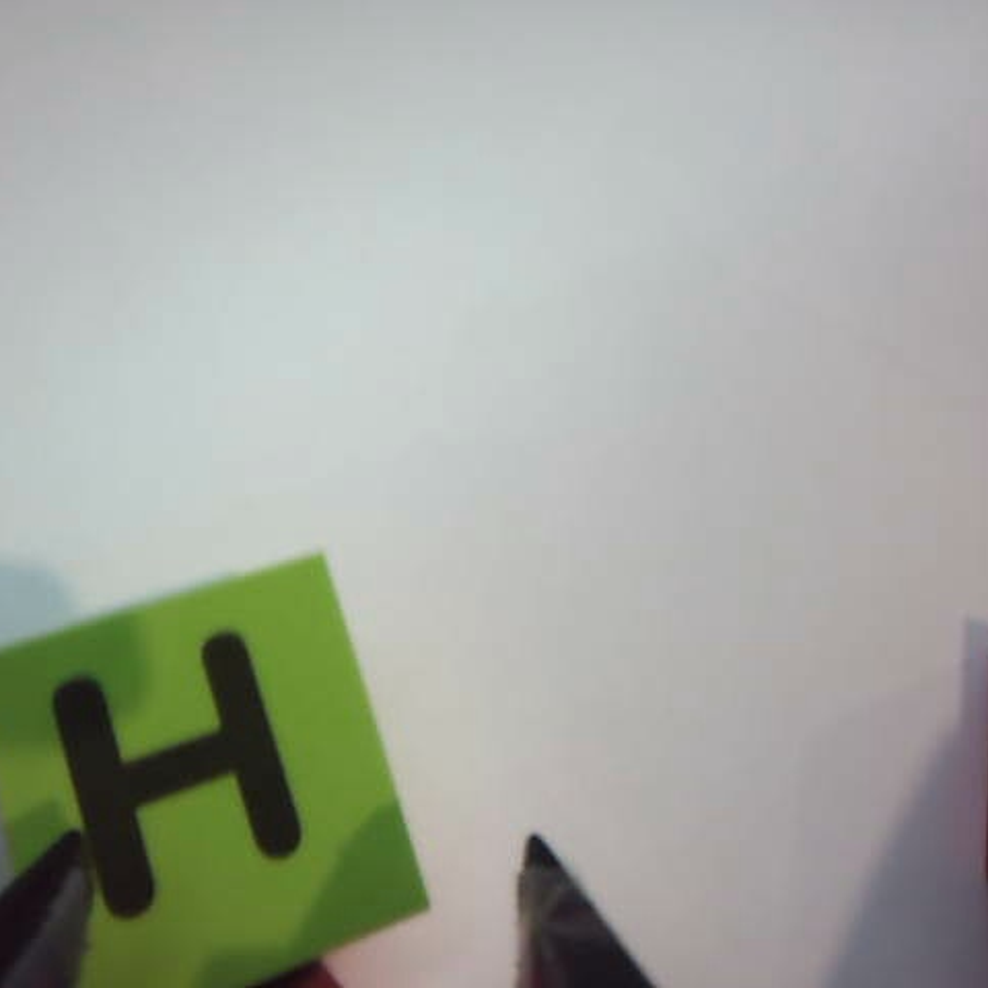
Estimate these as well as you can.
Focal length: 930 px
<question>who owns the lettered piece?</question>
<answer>Can't tell who owns it from a photo.</answer>
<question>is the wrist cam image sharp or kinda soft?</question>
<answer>It's fairly soft and low quality, with slight blur.</answer>
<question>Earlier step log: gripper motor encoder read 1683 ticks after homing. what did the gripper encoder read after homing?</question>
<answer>It read 1683 ticks after homing.</answer>
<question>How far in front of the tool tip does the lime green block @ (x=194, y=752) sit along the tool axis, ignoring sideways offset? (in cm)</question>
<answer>2.8</answer>
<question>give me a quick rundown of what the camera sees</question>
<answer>A lime green square with a black letter H sits at the lower left on a pale, mostly empty surface. Two dark pointed gripper tips come in from the bottom edge, the left one overlapping the green square. There are some shadows, and a bit of something red shows at the bottom edge.</answer>
